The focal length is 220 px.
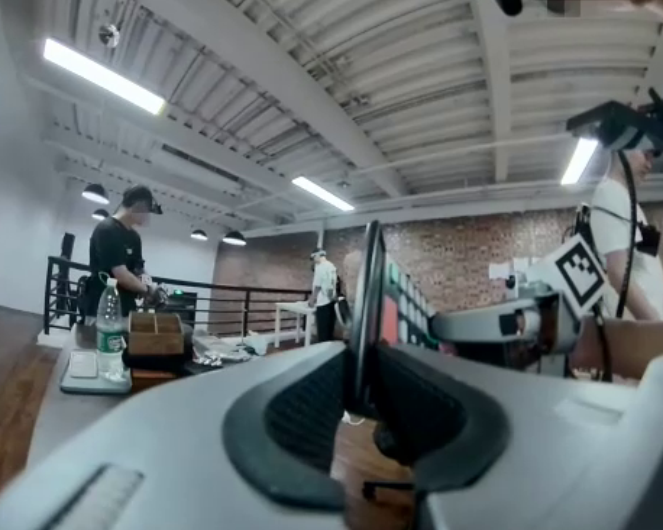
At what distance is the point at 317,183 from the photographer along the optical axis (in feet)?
8.77

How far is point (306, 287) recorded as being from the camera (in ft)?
15.78

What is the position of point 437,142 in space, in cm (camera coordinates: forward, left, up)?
(228.2, -133.0, 152.4)

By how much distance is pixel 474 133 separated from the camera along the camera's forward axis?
77.70 inches

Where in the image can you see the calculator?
(365,303)

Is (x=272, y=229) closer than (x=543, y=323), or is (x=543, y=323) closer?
(x=543, y=323)

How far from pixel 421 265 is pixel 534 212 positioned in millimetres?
1974

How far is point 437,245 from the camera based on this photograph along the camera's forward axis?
10.791 ft

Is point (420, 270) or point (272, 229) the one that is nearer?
point (420, 270)

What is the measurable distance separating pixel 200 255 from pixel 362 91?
5.79 m

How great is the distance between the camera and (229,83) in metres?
1.66

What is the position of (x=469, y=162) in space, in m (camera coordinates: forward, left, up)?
(2.536, -1.968, 1.426)

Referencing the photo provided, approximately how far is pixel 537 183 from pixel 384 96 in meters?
2.18

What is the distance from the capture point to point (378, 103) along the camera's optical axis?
1831 mm

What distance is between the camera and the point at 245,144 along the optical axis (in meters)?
2.74

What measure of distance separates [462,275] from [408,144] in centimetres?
209.7

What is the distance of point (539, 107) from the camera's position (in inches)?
50.71

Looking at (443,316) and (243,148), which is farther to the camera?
(243,148)
